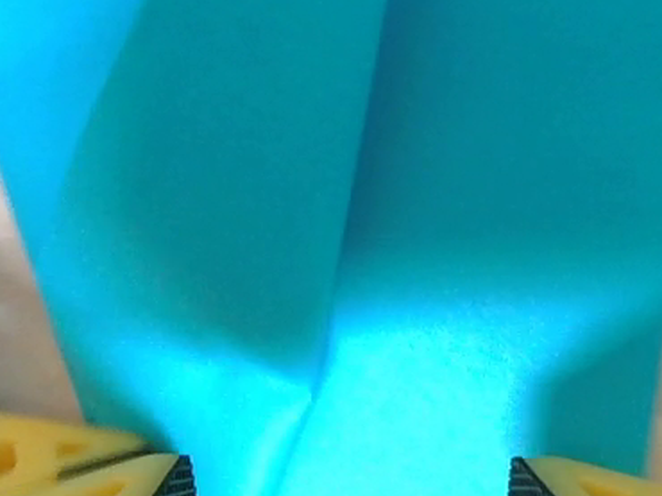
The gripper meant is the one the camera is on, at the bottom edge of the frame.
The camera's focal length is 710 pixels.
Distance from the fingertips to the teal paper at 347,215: 36 mm.
